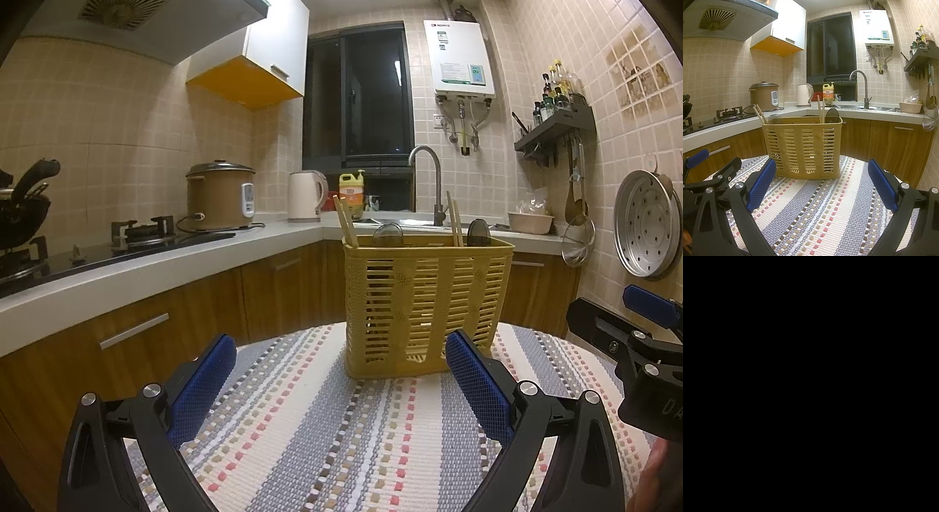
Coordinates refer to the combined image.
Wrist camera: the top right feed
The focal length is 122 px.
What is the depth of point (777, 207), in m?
0.199
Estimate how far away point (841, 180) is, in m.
0.288
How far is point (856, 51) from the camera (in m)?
1.228
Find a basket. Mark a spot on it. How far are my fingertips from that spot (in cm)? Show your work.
Where the fingertips would meet: at (824, 162), depth ≈ 12.9 cm
Basket: at (801, 146), depth ≈ 26.9 cm
Forward = object depth − fingertip depth = 26.9 − 12.9 = 14.0 cm
Right of the fingertips ≈ -4.9 cm
Down from the fingertips ≈ 0.3 cm
Total distance = √(forward² + right² + down²) = √(14.0² + (-4.9)² + 0.3²) = 14.8 cm
